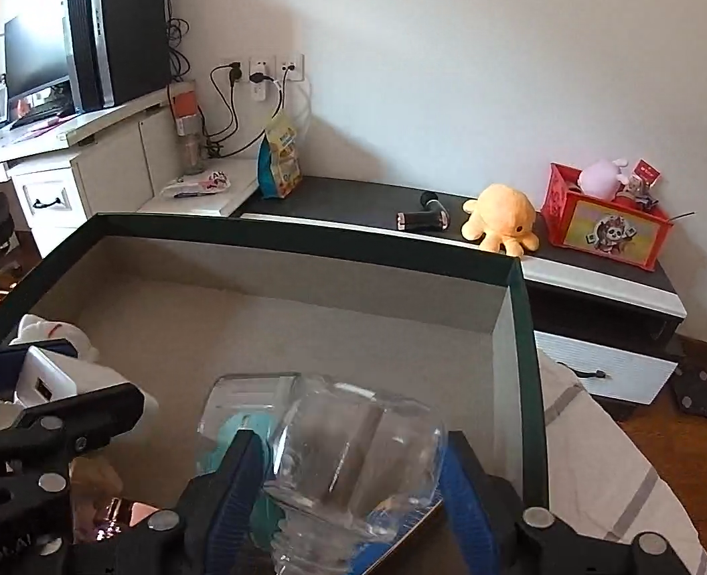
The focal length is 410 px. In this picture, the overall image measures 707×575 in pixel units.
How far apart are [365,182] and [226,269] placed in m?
1.018

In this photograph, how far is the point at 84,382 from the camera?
13.5cm

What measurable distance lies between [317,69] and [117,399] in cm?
115.2

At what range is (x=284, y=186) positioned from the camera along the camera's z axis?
112.8cm

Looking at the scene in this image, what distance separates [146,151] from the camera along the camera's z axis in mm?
1008

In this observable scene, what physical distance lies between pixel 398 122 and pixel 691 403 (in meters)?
1.318

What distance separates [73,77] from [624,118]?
150.6cm

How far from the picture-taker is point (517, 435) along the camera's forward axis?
146mm

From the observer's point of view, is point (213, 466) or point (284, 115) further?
point (284, 115)

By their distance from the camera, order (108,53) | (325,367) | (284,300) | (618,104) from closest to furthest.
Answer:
(325,367) < (284,300) < (108,53) < (618,104)

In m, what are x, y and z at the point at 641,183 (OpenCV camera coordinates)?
(0.807, -0.321, 0.937)

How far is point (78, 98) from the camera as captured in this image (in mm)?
866

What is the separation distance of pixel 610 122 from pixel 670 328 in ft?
1.897

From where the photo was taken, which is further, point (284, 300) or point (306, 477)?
point (284, 300)

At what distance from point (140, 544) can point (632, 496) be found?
207 millimetres

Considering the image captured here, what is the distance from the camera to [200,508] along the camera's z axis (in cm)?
7.2

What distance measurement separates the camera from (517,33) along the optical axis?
0.880 m

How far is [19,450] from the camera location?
7.2cm

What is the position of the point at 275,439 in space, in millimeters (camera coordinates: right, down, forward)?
(-23, 44, 112)

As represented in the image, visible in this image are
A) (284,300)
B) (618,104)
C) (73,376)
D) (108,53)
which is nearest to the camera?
(73,376)

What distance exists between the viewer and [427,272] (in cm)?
22.5

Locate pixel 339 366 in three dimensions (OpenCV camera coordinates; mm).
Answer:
(-8, 42, 217)

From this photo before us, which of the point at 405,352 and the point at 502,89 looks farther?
the point at 502,89
